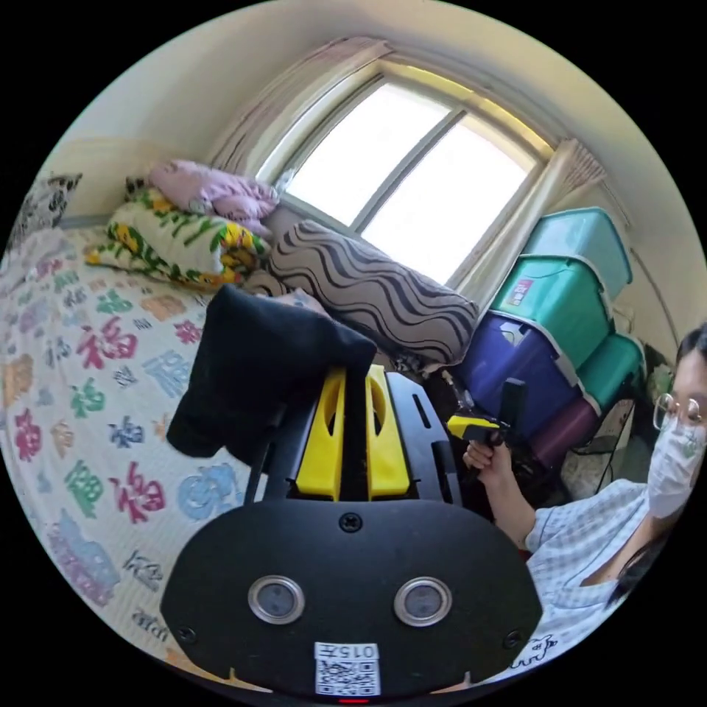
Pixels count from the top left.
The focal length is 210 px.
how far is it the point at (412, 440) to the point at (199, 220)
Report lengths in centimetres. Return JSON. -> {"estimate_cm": 99.9}
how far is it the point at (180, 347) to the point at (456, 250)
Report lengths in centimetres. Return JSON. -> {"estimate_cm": 142.8}
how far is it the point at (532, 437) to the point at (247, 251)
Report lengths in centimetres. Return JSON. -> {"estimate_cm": 144.4}
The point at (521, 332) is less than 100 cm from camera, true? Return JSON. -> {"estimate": true}
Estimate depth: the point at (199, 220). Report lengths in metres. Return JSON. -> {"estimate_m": 0.557}
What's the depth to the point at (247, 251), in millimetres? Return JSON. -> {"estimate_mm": 814}
